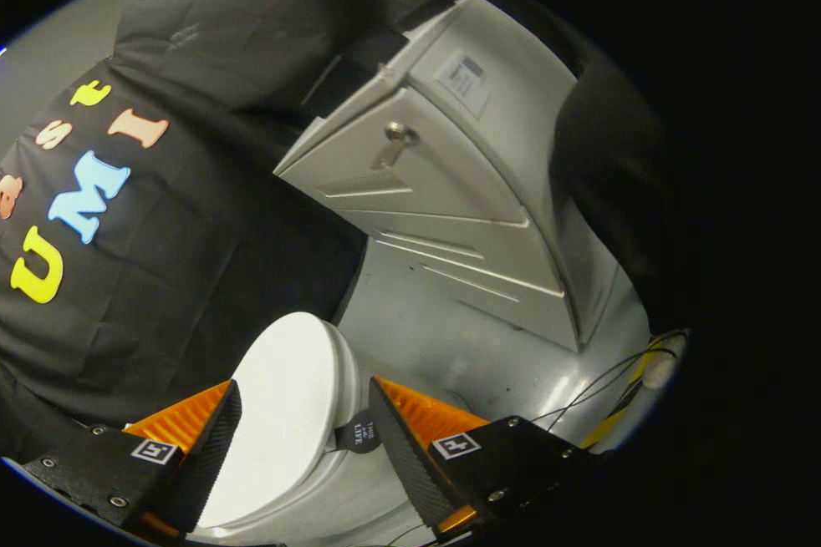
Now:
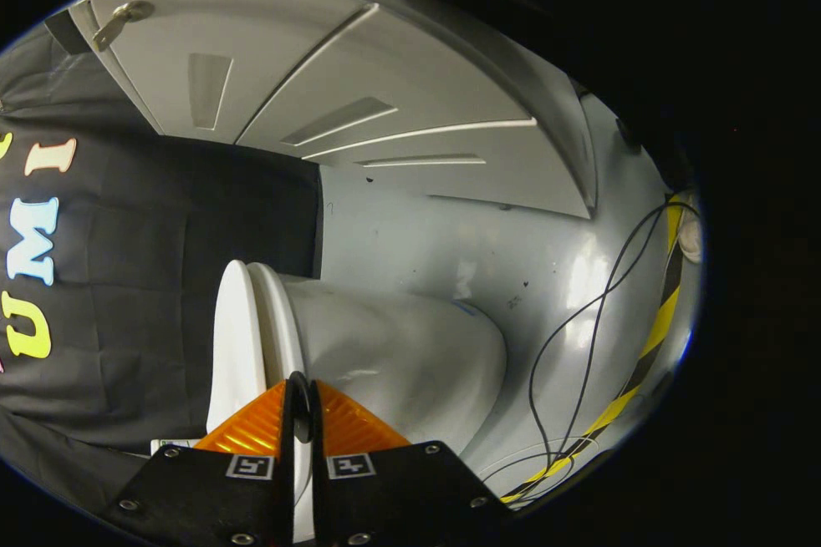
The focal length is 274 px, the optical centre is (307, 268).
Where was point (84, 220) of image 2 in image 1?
[147, 200]
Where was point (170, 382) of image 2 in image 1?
[153, 376]
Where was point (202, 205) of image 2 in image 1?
[259, 233]
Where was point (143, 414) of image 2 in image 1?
[112, 393]
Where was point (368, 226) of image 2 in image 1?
[396, 305]
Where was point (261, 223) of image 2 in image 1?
[302, 268]
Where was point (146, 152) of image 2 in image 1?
[225, 163]
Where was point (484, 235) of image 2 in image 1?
[491, 344]
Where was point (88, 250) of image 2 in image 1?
[138, 228]
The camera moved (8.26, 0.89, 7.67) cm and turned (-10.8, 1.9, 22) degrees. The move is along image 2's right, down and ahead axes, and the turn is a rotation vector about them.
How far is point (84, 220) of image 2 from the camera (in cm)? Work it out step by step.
Match in image 1: (147, 200)
Lens distortion: too large to triangulate
Depth ≈ 76.9 cm
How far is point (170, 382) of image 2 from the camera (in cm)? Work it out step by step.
Match in image 1: (153, 376)
Lens distortion: too large to triangulate
Depth ≈ 87.5 cm
